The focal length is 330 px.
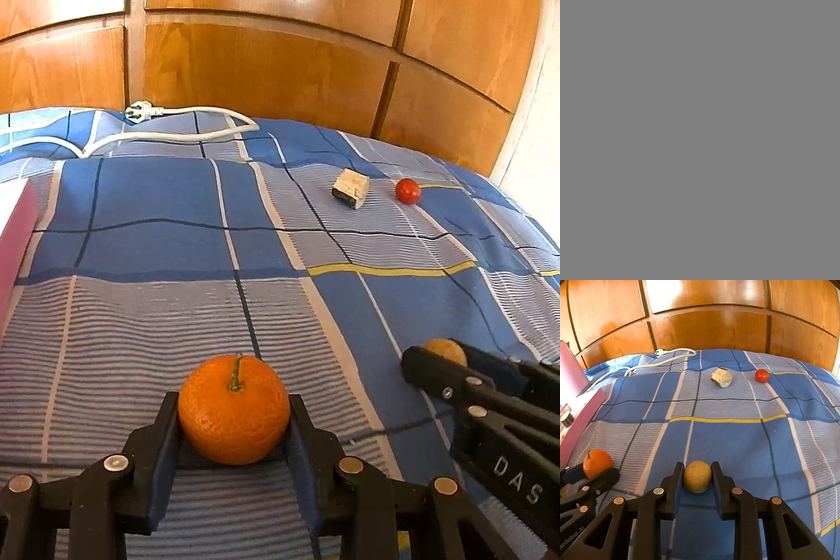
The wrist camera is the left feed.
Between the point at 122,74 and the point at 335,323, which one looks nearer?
the point at 335,323

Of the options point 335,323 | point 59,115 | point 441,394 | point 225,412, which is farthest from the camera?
point 59,115

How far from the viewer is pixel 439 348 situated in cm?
14.7

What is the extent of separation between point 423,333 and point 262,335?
99 millimetres

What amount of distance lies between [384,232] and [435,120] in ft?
1.359

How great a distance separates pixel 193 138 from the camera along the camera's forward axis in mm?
253

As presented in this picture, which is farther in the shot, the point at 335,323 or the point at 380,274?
the point at 380,274

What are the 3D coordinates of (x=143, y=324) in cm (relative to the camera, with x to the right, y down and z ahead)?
(-6.4, 2.1, 14.3)

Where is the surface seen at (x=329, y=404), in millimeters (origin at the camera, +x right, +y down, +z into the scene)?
(22, 53, 132)

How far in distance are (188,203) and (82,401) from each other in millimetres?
159

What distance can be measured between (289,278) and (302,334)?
0.042 metres

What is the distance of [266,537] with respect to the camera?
84 mm

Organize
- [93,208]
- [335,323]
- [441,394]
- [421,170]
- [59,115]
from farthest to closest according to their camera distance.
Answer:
[421,170], [59,115], [93,208], [335,323], [441,394]

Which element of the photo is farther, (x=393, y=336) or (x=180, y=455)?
(x=393, y=336)

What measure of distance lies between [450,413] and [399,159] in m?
0.386

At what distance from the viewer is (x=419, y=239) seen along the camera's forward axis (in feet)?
0.884

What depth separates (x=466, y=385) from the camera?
0.353 feet

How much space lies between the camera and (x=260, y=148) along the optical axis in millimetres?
319

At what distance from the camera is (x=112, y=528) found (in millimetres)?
45

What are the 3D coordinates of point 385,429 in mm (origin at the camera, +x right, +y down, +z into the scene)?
(49, 64, 126)

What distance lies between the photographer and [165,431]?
0.084m

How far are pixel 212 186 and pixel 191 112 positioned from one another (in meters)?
0.183

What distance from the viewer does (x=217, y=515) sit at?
86mm
